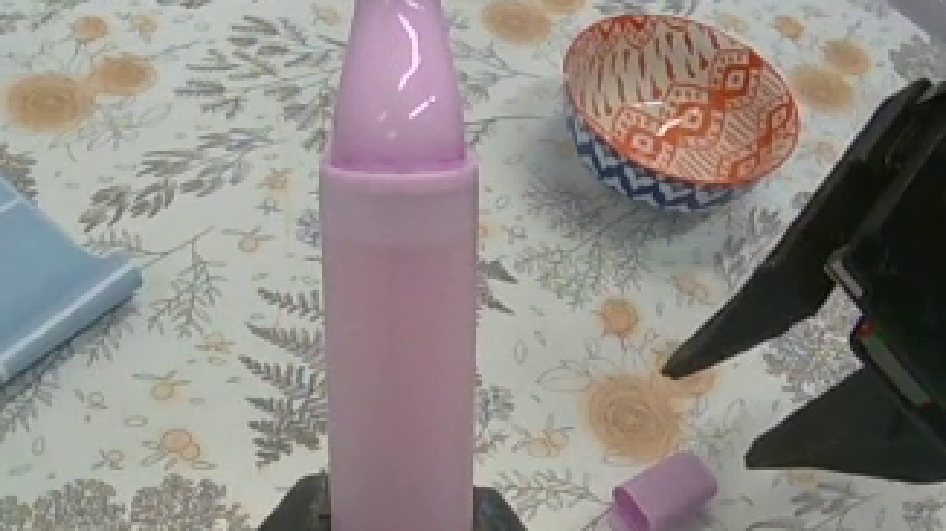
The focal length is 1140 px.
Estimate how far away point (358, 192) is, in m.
0.100
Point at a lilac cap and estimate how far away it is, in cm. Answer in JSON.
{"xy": [671, 491], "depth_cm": 46.5}
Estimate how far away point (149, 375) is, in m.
0.467
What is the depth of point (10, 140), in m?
0.527
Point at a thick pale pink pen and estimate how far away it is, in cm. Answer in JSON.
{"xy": [399, 175], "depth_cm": 9.9}
